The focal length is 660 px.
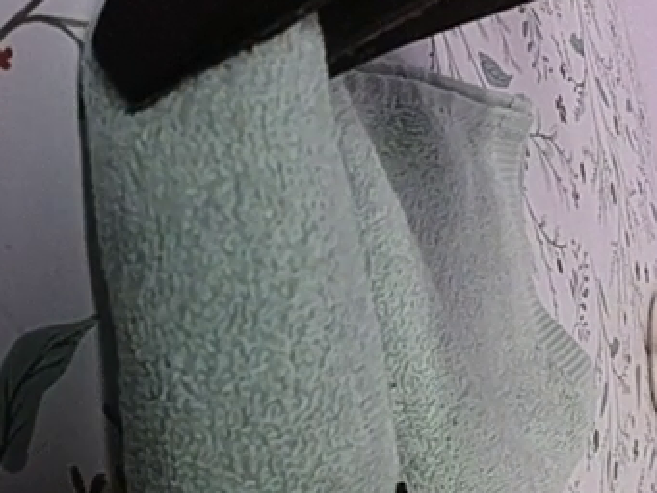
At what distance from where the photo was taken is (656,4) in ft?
1.865

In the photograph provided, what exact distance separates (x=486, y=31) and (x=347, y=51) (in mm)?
177

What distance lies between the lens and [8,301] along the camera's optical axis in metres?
0.088

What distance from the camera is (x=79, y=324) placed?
9.8cm

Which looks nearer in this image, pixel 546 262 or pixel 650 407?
pixel 546 262

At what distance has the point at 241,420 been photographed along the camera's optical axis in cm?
7.7

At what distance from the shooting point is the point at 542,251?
27.0 centimetres

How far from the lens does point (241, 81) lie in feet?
0.271

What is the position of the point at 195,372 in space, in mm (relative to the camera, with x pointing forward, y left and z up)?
(78, 16, -16)

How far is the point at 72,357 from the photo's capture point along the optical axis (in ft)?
0.314

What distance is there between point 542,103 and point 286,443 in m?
0.262

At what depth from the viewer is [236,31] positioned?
0.260 feet

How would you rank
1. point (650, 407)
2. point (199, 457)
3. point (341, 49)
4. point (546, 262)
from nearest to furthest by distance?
point (199, 457), point (341, 49), point (546, 262), point (650, 407)

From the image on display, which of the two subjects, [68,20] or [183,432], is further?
[68,20]

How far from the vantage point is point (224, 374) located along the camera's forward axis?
7.8 cm

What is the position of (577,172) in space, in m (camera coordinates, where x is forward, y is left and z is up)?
(0.334, -0.133, 0.038)

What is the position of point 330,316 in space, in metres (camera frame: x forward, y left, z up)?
(0.083, 0.000, -0.009)

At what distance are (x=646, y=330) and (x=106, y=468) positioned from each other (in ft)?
1.454

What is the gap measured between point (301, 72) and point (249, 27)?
1.0 cm

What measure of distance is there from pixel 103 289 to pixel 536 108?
0.243 meters

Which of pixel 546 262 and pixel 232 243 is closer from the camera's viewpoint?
pixel 232 243

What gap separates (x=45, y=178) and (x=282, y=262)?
0.042 meters

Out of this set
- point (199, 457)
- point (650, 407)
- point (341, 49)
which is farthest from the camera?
point (650, 407)
